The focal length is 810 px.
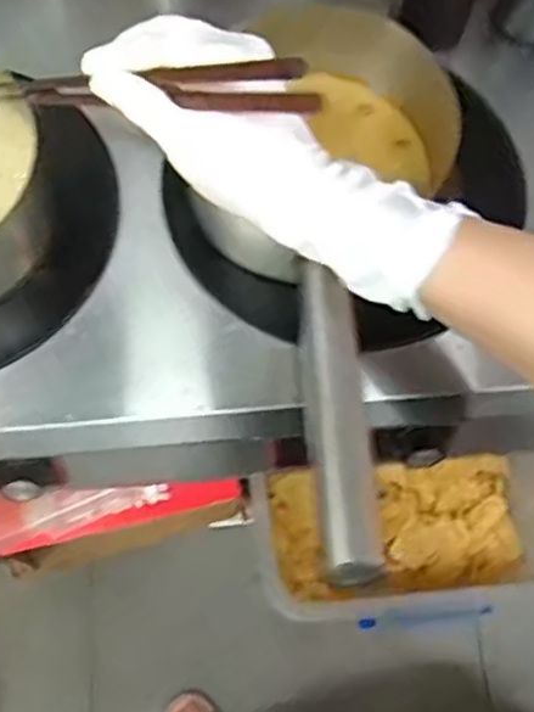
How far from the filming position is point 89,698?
1.24 metres

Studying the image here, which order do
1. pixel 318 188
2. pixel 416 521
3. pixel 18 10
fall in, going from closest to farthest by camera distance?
pixel 318 188
pixel 18 10
pixel 416 521

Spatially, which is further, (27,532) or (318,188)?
(27,532)

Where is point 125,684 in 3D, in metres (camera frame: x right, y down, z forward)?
(-0.216, 0.498, 1.252)

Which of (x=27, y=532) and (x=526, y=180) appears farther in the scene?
(x=27, y=532)

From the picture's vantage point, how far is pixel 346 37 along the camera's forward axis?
2.078 ft

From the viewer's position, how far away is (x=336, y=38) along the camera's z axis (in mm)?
637

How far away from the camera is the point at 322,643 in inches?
48.99

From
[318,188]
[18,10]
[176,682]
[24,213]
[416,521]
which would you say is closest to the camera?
[318,188]

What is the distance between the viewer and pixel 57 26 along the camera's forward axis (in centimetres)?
78.4

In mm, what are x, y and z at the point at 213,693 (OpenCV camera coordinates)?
(-82, 504, 1244)

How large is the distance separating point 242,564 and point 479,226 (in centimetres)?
97.2

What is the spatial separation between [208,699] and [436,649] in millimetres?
352

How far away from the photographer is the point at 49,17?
77.8cm

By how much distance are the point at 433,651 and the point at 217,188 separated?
1071 millimetres

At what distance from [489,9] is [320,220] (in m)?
0.43

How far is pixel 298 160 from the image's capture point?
14.61 inches

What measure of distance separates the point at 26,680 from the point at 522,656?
0.77m

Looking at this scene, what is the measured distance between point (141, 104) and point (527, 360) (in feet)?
0.69

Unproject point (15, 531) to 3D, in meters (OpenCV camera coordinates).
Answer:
(-0.254, 0.176, 0.816)

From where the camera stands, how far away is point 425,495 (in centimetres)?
93.0

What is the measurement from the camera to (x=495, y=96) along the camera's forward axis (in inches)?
27.53

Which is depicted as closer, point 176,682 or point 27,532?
point 27,532
